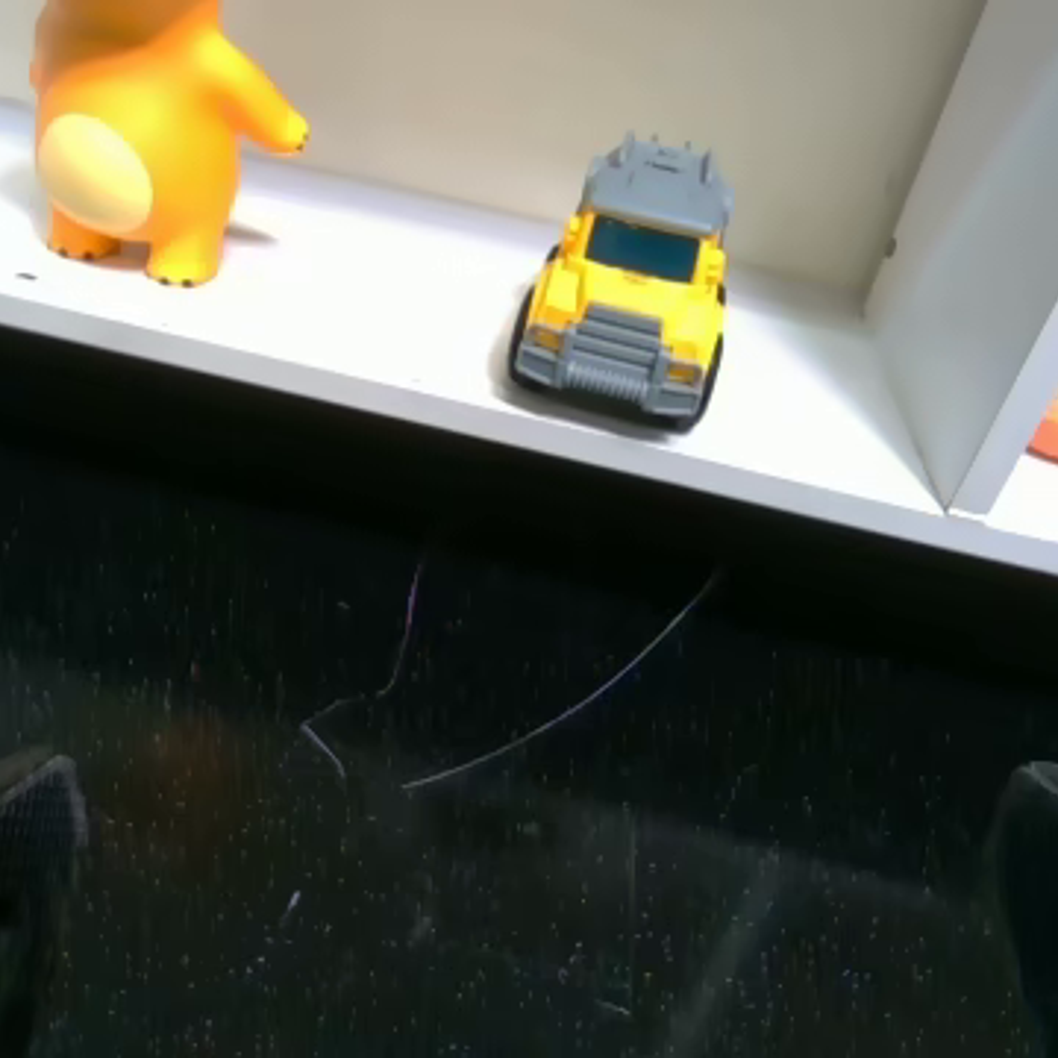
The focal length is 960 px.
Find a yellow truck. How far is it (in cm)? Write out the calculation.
Position in the image: (612, 348)
Endpoints: (553, 252), (723, 299)
Size in the image = √((723 − 553)² + (299 − 252)²) = 176 px
True size ≈ 5.2 cm
Depth = focal length × true size ÷ size in the image = 960 × 5.2 ÷ 176 = 28.4 cm
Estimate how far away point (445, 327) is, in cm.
33.8
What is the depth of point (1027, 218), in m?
0.281
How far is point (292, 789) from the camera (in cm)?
28.2
